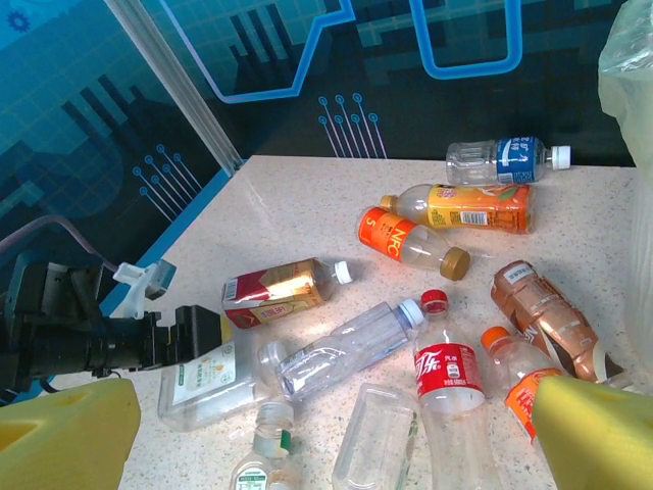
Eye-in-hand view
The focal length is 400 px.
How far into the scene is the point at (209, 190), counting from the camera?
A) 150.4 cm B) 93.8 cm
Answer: B) 93.8 cm
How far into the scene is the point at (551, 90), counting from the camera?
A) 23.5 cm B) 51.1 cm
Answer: B) 51.1 cm
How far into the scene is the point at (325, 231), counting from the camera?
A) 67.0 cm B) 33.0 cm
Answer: A) 67.0 cm
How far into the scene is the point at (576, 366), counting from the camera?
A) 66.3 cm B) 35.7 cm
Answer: B) 35.7 cm
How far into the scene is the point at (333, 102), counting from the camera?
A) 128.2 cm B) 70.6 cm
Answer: B) 70.6 cm
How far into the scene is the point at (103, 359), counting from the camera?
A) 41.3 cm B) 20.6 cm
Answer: A) 41.3 cm
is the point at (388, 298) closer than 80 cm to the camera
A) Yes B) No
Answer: A) Yes
